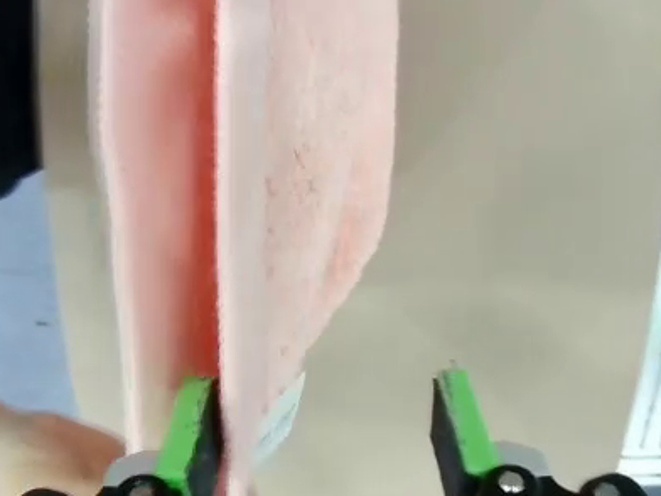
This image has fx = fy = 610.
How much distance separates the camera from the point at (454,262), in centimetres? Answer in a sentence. From the lens, the point at (454,262) is about 53.6cm away.
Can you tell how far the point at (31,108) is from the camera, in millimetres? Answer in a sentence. Looking through the camera, the point at (31,108) is about 581mm away.
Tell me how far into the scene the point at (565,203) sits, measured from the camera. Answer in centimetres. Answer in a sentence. The range from the camera to the point at (565,203) is 50.7cm.
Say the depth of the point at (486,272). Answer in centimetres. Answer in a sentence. Along the camera's viewing axis, the point at (486,272) is 53.4cm out.
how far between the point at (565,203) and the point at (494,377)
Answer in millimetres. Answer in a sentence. A straight line from the point at (565,203) to the point at (494,377) would be 177mm long.
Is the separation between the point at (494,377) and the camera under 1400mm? Yes
